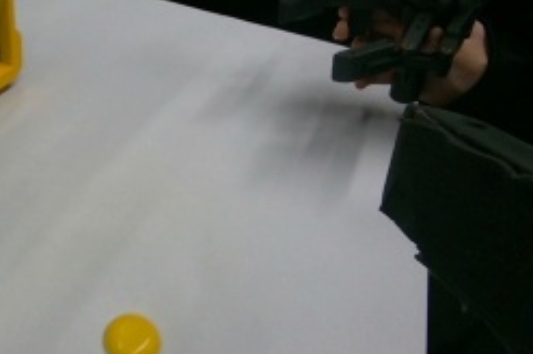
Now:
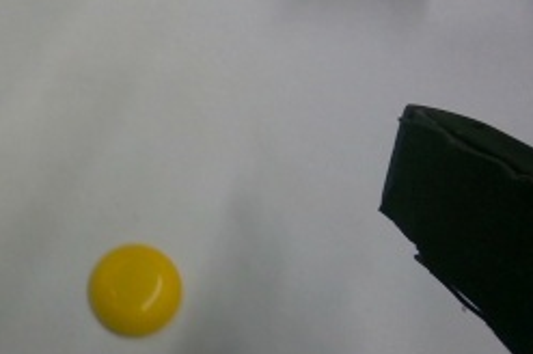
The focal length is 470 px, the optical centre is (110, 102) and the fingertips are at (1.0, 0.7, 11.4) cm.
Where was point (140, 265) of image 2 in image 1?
[137, 326]
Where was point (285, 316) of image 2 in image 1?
out of view
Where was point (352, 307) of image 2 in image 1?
out of view
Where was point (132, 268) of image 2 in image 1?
[132, 327]
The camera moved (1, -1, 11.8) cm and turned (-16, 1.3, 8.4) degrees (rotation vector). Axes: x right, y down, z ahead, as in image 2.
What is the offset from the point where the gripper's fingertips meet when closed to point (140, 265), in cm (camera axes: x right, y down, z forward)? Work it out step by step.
Match in image 1: (137, 326)
Lens distortion: small
Without the rotation = (137, 326) rotated by (16, -1.3, -8.4) degrees = (145, 176)
Shift in y = 176 - 265 = -89 px
Pixels from centre = 176 - 102 = 74 px
Depth = (focal length * move down - pixels from centre * move ahead) / shift = (470 * (-1) - 74 * 11.8) / (-89) = (-470 - 873.2) / (-89) = -1343.2 / (-89) = 15.1 cm
Right of the camera = (x - centre x) * depth / focal length = (140 - 110) * 15.1 / 470 = 1.0 cm
Down from the camera = (y - centre y) * depth / focal length = (265 - 102) * 15.1 / 470 = 5.2 cm
Offset = (right, down, depth) - fingertips = (1.0, 5.2, 15.1) - (1.0, 0.7, 11.4) = (0.0, 4.5, 3.7) cm
Would the fingertips close on that exact spot? no
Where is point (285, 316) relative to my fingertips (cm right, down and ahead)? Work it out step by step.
Match in image 1: out of view, so can't triangulate
Depth ≈ 14.5 cm
Right of the camera = (x - centre x) * depth / focal length = (285 - 110) * 14.5 / 470 = 5.4 cm
Down from the camera = (y - centre y) * depth / focal length = (316 - 102) * 14.5 / 470 = 6.6 cm
Offset = (right, down, depth) - fingertips = (5.4, 6.6, 14.5) - (1.0, 0.7, 11.4) = (4.4, 5.9, 3.1) cm
Would the fingertips close on that exact spot? no
